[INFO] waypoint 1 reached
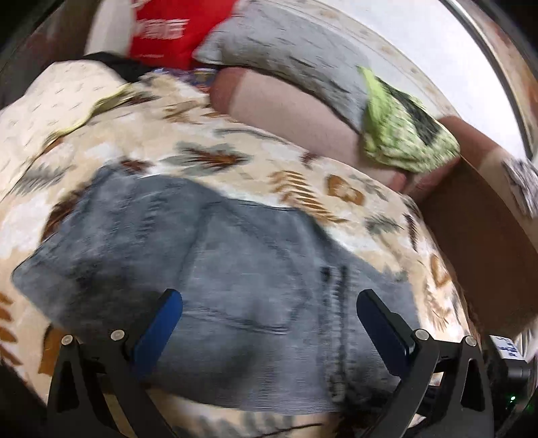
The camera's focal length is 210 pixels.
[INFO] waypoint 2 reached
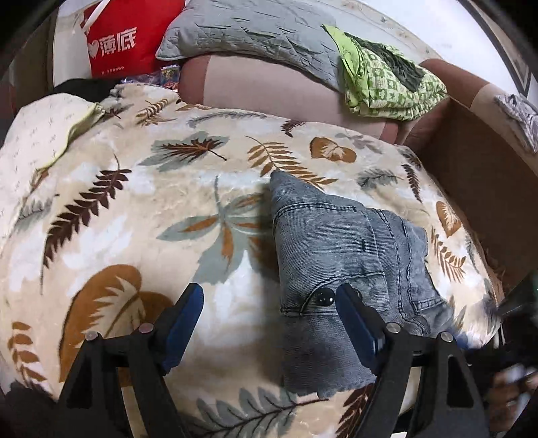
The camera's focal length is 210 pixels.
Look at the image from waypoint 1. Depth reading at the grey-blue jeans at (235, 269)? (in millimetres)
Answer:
Approximately 177 millimeters.
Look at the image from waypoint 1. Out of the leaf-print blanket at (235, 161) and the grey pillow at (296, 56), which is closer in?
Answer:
I'd say the leaf-print blanket.
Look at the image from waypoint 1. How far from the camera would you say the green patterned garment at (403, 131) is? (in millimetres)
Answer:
Looks like 502 millimeters.
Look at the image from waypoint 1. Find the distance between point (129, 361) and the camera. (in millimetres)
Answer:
Depth: 56 millimeters.
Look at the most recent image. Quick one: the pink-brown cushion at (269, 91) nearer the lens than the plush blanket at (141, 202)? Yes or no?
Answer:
no
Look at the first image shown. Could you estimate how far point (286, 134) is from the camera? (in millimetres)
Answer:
Roughly 593 millimeters.
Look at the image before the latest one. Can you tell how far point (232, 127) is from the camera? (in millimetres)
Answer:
About 464 millimeters.
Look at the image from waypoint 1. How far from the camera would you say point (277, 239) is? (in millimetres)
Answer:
Looks like 241 millimeters.
